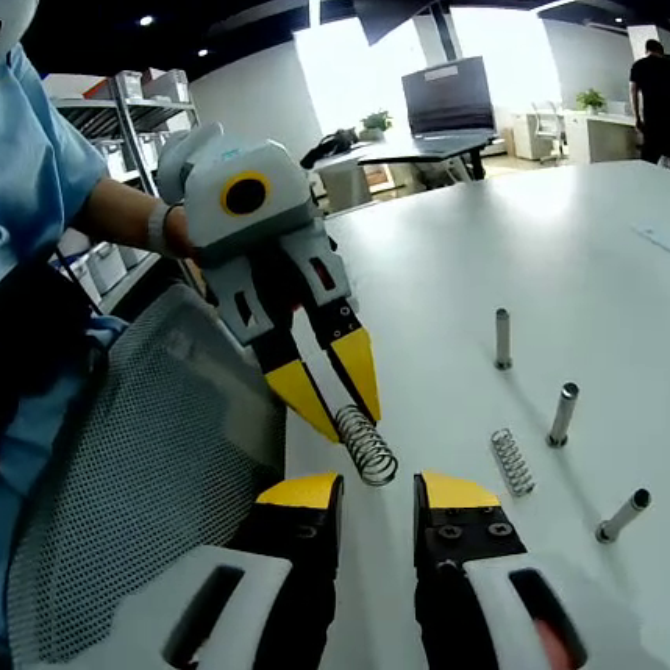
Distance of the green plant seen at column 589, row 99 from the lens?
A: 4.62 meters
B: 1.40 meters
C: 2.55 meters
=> C: 2.55 meters
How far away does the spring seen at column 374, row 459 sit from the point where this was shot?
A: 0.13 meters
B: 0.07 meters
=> A: 0.13 meters
